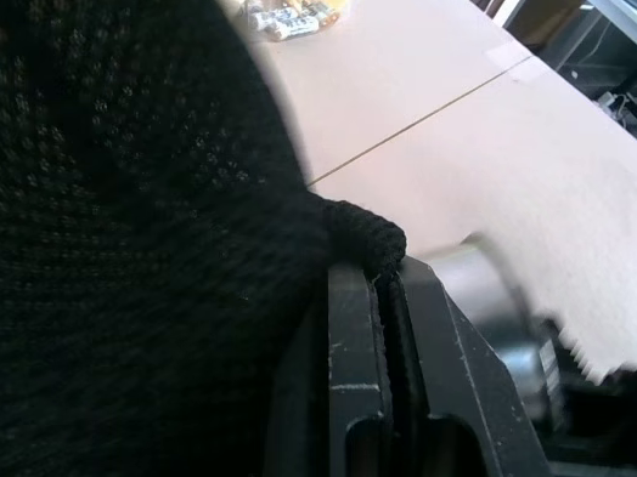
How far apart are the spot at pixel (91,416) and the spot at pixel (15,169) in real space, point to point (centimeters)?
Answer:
Somewhere around 4.2 centimeters.
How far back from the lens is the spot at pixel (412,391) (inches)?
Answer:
Looks like 2.4 inches.
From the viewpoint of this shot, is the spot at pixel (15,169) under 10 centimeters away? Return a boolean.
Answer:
True
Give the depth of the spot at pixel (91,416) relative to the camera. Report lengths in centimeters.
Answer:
Maybe 7.8 centimeters.
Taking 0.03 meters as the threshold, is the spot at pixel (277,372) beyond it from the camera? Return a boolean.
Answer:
True
